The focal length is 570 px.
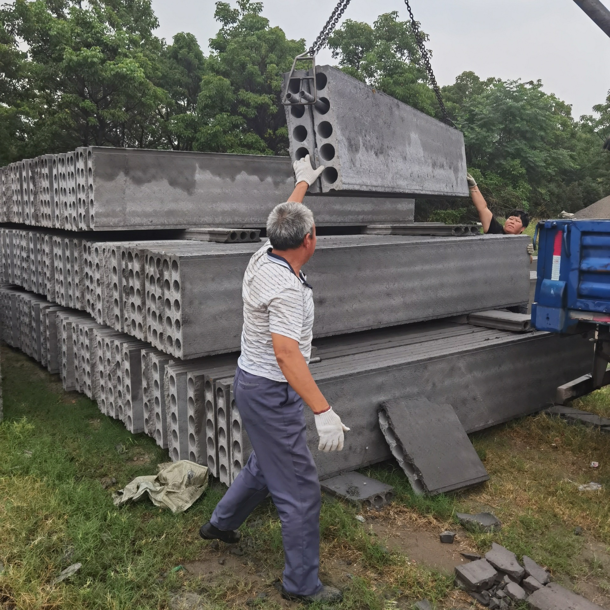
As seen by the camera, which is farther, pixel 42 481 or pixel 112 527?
pixel 42 481

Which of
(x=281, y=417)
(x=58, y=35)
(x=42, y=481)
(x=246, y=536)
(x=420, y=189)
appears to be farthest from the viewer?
(x=58, y=35)

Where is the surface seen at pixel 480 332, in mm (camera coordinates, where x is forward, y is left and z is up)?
(6094, -1871, -292)

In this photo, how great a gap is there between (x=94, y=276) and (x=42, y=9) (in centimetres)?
1807

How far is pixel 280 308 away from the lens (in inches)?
114

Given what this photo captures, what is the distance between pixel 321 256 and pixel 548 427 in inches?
119

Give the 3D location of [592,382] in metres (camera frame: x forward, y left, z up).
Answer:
(5.66, -2.84, -0.77)

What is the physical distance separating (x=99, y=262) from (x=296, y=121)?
245cm

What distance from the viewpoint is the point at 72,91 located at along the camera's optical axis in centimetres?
2017

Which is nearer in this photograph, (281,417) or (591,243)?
(281,417)

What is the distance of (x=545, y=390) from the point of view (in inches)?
245

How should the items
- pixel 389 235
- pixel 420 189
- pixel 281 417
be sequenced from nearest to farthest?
pixel 281 417
pixel 420 189
pixel 389 235

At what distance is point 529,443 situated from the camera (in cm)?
554

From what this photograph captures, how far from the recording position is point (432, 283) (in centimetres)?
586

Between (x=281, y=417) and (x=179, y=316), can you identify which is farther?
(x=179, y=316)

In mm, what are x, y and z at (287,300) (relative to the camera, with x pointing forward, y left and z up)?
(2891, 89, 23)

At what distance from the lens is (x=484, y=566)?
11.1 feet

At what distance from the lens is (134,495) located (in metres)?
4.15

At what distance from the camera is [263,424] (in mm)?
3064

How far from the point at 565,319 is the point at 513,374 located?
3.30ft

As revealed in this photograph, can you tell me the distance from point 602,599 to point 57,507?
3.54 meters

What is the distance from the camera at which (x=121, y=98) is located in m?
20.3

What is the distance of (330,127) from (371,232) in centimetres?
344
